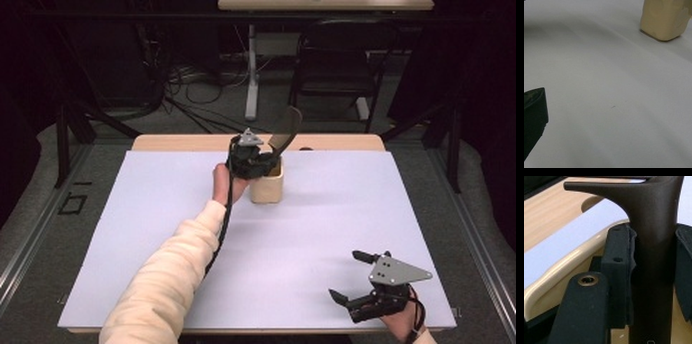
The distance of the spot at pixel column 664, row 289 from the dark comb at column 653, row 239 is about 0.022 meters.
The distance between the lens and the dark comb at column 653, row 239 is 0.098 meters.
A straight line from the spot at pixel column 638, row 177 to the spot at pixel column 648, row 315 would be 0.057 meters long.
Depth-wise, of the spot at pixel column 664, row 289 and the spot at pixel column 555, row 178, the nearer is the spot at pixel column 664, row 289.
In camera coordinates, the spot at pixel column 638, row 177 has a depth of 0.097 meters.
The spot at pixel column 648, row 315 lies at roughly 0.103 meters from the camera.
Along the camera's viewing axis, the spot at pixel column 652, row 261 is 0.099 meters out.
